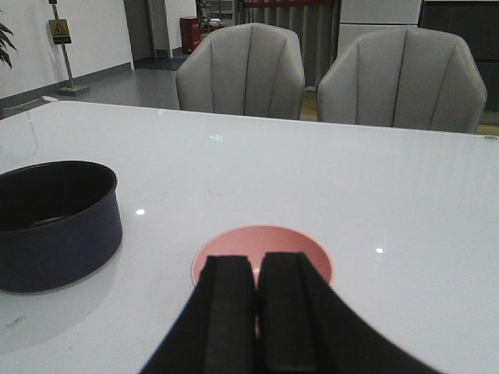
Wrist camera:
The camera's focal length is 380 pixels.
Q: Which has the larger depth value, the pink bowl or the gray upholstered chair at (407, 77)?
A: The gray upholstered chair
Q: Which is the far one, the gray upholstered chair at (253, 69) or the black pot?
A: The gray upholstered chair
